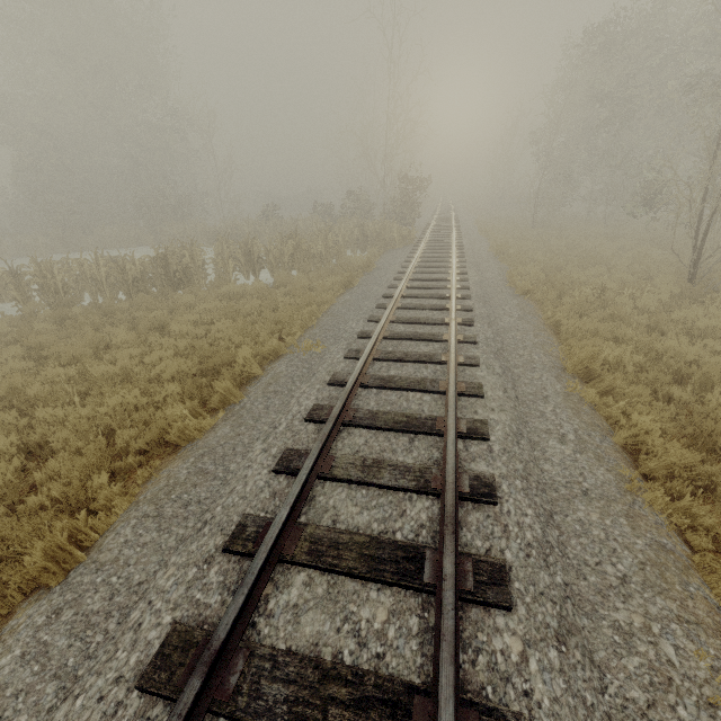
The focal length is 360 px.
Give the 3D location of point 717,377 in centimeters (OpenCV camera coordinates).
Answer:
(591, 29, 597)

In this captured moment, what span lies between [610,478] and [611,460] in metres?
0.41

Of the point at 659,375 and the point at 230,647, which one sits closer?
the point at 230,647

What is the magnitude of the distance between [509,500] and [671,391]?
450 cm

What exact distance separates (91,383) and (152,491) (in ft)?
14.0

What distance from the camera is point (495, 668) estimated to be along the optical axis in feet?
8.05

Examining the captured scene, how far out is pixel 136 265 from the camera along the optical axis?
13039 mm

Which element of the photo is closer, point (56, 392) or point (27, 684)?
point (27, 684)

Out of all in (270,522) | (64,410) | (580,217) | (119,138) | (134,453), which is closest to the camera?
(270,522)

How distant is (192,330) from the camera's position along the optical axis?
376 inches

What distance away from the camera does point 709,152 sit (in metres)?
10.8

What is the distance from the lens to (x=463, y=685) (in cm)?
238

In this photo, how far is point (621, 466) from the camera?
442 centimetres

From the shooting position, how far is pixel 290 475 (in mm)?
4184

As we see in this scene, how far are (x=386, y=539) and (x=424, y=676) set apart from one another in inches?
40.6

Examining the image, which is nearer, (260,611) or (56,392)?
(260,611)

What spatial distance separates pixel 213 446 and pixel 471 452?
135 inches

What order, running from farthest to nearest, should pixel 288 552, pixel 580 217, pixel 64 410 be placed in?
pixel 580 217, pixel 64 410, pixel 288 552

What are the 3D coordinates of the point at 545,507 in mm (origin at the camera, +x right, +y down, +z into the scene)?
(1939, 1538, 3771)

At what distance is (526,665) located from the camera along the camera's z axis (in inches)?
97.0

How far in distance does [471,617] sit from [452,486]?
113cm

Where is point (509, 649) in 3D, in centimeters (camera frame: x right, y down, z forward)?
(106, 204, 255)

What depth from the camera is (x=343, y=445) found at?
15.2ft
